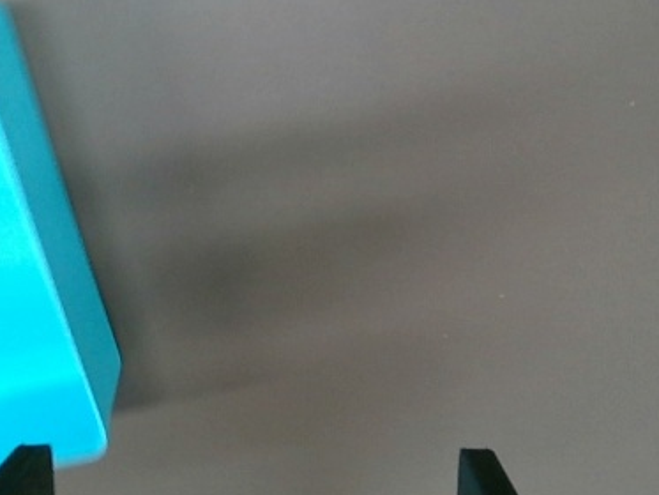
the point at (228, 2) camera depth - 47.6cm
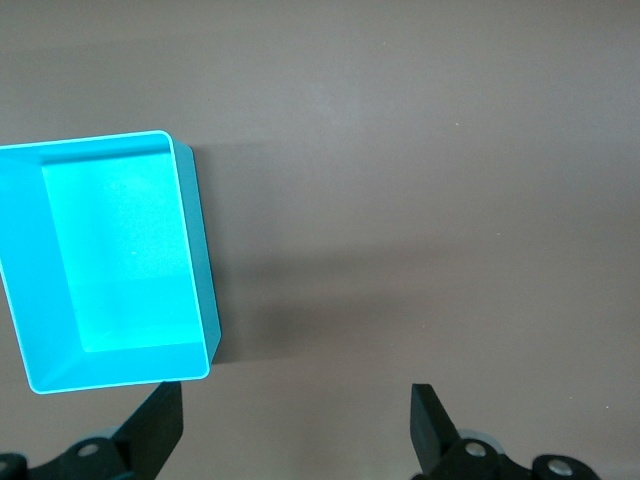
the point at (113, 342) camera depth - 61.0cm
